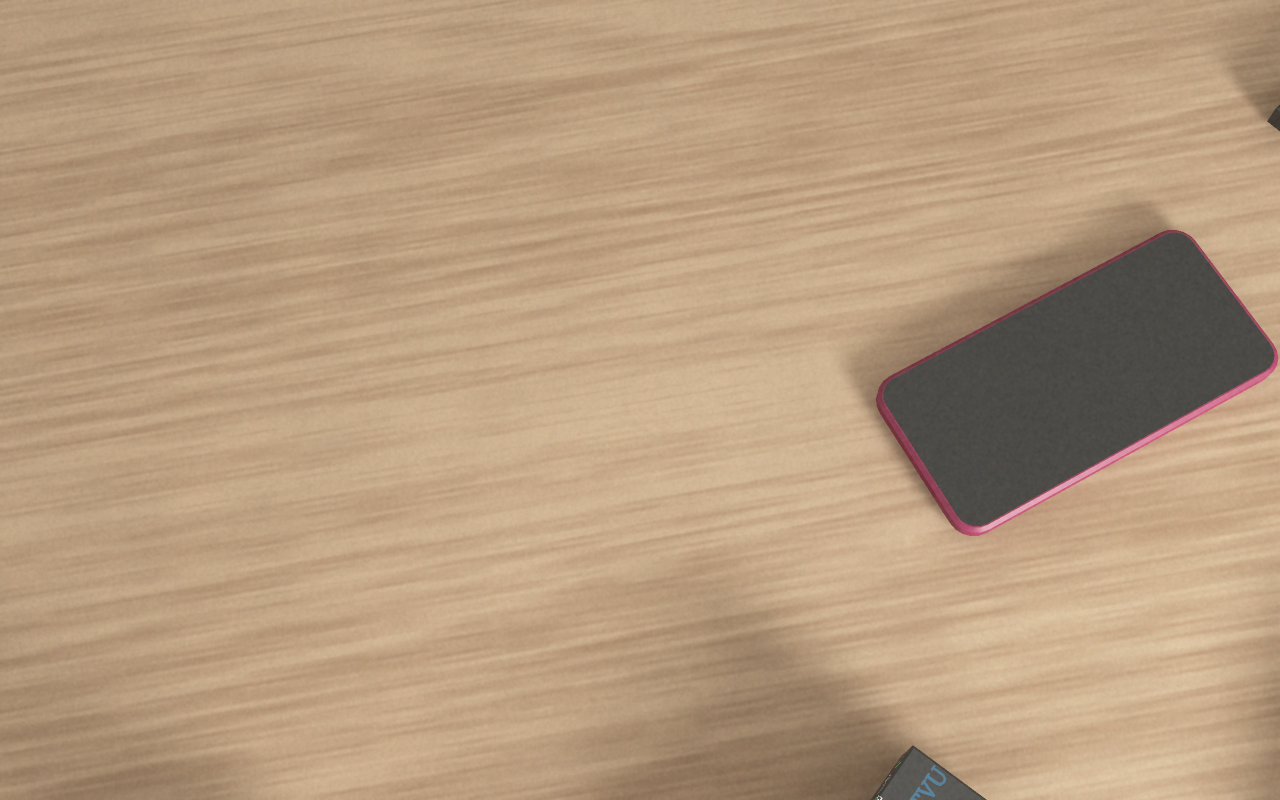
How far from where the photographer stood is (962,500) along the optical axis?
542 millimetres

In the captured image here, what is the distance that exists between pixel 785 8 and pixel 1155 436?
236 mm

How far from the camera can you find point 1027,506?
0.54 metres

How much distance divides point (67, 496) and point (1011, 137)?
0.40 meters

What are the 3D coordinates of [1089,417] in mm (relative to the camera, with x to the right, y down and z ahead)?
(168, 7, 551)

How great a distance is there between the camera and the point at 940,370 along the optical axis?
56.0cm

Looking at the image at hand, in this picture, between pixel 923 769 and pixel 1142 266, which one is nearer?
pixel 923 769

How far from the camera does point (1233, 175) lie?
0.59 m

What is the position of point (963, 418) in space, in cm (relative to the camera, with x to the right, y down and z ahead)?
(12.1, 0.7, 55.3)

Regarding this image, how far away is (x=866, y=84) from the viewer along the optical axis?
2.013 feet

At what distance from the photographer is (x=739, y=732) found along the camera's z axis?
0.53 meters

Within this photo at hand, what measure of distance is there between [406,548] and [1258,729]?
0.31 m

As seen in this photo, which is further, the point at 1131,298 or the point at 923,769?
the point at 1131,298

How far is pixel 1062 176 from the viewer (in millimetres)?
595

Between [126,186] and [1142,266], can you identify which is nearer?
[1142,266]

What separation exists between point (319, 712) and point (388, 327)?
0.15m

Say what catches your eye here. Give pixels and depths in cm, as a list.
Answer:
- phone [1074, 381]: 55.6 cm

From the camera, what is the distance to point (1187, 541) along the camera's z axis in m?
0.54
